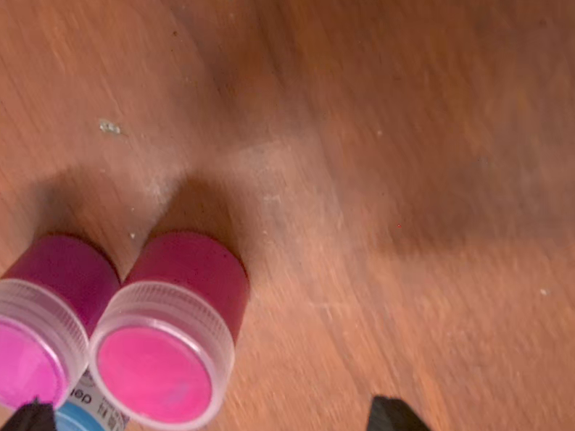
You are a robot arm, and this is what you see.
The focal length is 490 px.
<question>Depth check: is point (227, 143) in front of point (238, 403) from the camera's point of view? Return a boolean.</question>
<answer>true</answer>
<question>i need the depth for point (449, 393)
(Unit: centimeters) Leave out the unit.</question>
<answer>14.5</answer>
<question>how much further is point (420, 359) than point (360, 154) from the cam
(Unit: centimeters) Leave out the unit.</question>
<answer>2.7</answer>
